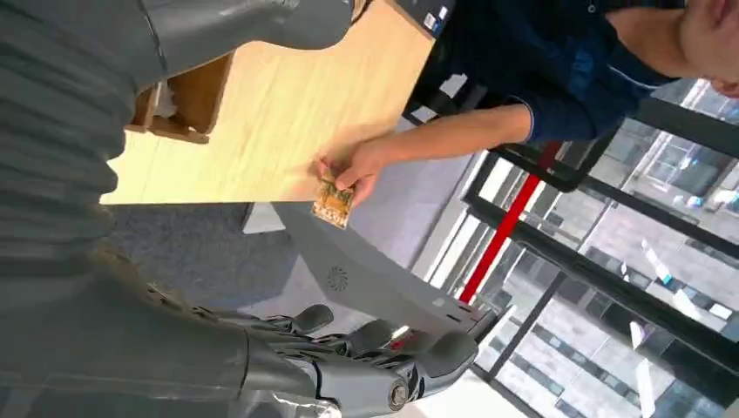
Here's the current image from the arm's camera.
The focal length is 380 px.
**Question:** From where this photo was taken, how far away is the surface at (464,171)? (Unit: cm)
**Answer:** 320.2 centimeters, roughly.

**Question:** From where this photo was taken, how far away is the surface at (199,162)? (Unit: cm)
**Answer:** 40.1 centimeters, roughly.

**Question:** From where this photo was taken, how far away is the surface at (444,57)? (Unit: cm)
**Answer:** 87.3 centimeters, roughly.

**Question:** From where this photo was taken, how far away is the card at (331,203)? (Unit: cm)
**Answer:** 58.7 centimeters, roughly.

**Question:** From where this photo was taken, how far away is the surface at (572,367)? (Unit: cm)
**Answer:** 328.6 centimeters, roughly.

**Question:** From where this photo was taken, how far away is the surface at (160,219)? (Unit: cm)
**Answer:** 124.7 centimeters, roughly.

